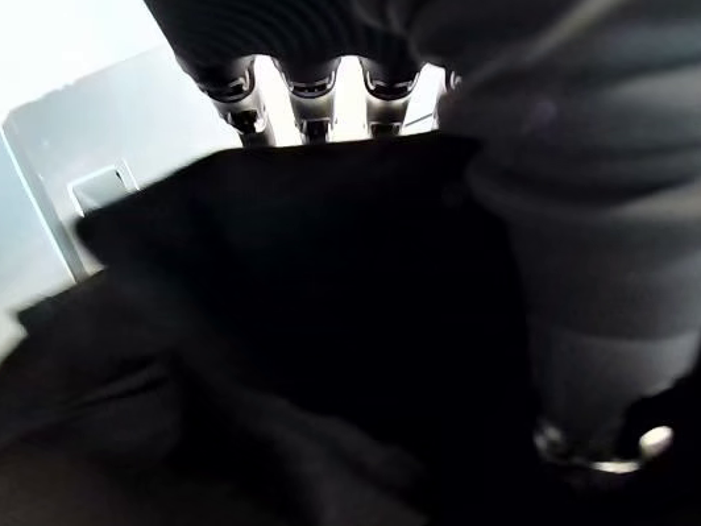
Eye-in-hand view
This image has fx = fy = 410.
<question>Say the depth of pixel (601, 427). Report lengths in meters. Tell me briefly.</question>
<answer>From the lens, pixel (601, 427) is about 0.068 m away.</answer>
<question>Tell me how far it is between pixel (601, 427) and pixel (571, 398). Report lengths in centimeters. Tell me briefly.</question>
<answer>The estimated distance from pixel (571, 398) to pixel (601, 427) is 0.8 cm.</answer>
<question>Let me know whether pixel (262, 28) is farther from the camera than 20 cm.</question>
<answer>No.</answer>
